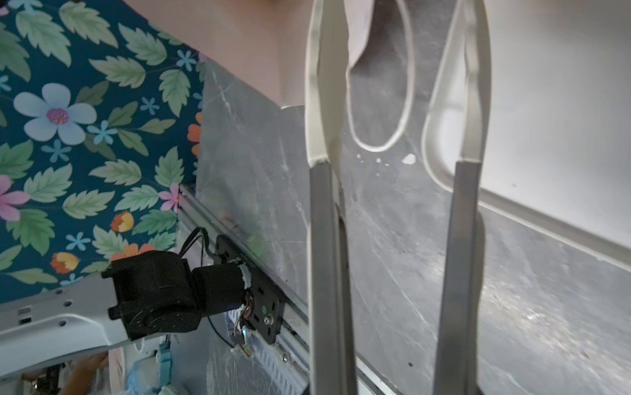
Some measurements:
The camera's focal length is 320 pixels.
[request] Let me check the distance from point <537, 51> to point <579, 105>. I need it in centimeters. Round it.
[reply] 4 centimeters.
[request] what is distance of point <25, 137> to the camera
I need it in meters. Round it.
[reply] 0.62 meters.
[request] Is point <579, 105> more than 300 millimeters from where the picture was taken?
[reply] No.
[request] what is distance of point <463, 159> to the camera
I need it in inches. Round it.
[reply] 3 inches.
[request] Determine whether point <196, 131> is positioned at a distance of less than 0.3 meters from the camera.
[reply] No.
